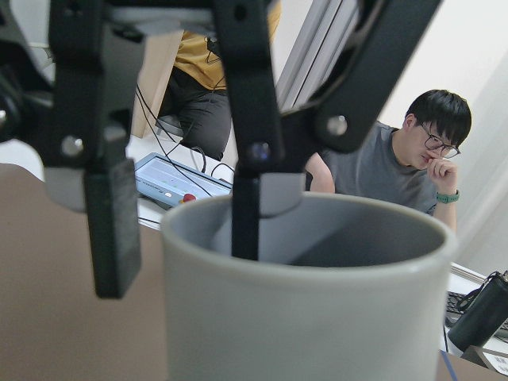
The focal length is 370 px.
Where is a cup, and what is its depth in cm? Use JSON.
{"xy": [339, 301], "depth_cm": 8.4}
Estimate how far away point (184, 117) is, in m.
1.499
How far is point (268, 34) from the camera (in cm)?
8.7
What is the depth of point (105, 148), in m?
0.102
